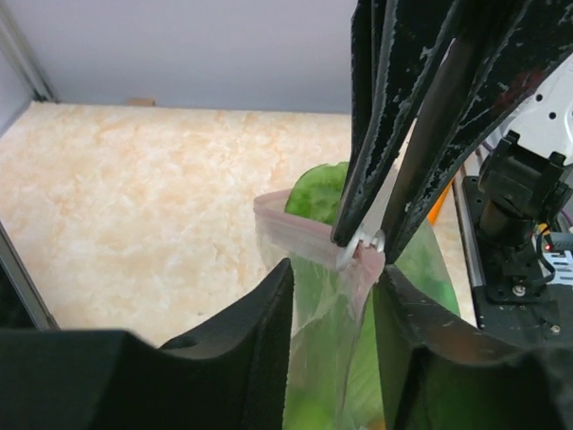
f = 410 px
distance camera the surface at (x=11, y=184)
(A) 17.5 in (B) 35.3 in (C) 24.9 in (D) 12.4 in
(C) 24.9 in
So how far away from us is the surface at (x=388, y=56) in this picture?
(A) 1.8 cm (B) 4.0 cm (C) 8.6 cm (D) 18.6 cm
(C) 8.6 cm
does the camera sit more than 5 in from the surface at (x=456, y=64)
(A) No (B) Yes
(A) No
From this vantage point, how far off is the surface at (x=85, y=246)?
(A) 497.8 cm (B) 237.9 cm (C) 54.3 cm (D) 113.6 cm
(C) 54.3 cm
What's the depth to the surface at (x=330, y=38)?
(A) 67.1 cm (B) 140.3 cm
(A) 67.1 cm
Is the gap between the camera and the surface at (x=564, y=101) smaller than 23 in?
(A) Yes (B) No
(A) Yes
